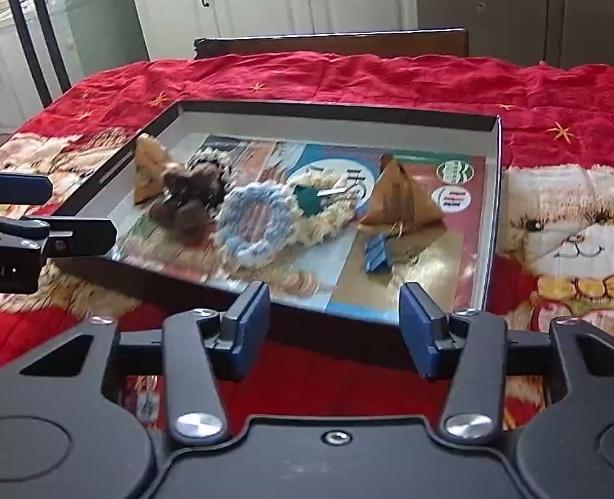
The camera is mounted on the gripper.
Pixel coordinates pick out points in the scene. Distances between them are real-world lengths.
From pixel (192, 206) to pixel (476, 48) it is 120.2 cm.
The picture puts pixel (500, 130) at a depth of 31.9 cm.
The depth of pixel (538, 179) is 32.9 cm.
From the look of it, pixel (37, 254) is 15.6 cm from the camera.
